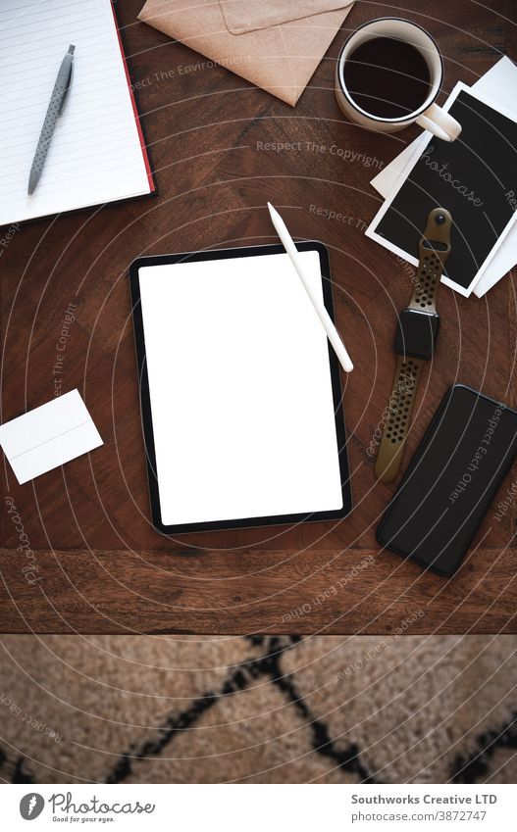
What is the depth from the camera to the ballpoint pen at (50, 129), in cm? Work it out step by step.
Opposite edges: (73, 45), (30, 196)
Physical size across the view ≈ 15.7 cm
Apparent size = √((73 − 30)² + (196 − 45)²) = 157 px
Focal length ≈ 620 px
Distance from the camera = focal length × physical size ÷ apparent size = 620 × 15.7 ÷ 157 = 62.0 cm
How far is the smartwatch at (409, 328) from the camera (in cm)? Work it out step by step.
Opposite edges: (442, 209), (387, 483)
Physical size across the view ≈ 28.3 cm
Apparent size = √((442 − 387)² + (483 − 209)²) = 279 px
Distance from the camera = focal length × physical size ÷ apparent size = 620 × 28.3 ÷ 279 = 62.9 cm
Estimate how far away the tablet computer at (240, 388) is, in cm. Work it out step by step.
Opposite edges: (230, 248), (256, 524)
Physical size across the view ≈ 28.1 cm
Apparent size = √((256 − 230)² + (524 − 248)²) = 277 px
Distance from the camera = focal length × physical size ÷ apparent size = 620 × 28.1 ÷ 277 = 62.9 cm
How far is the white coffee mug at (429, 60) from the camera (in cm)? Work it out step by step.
Opposite edges: (334, 79), (442, 79)
Physical size across the view ≈ 9.8 cm
Apparent size = 442 − 334 = 108 px
Distance from the camera = focal length × physical size ÷ apparent size = 620 × 9.8 ÷ 108 = 56.3 cm
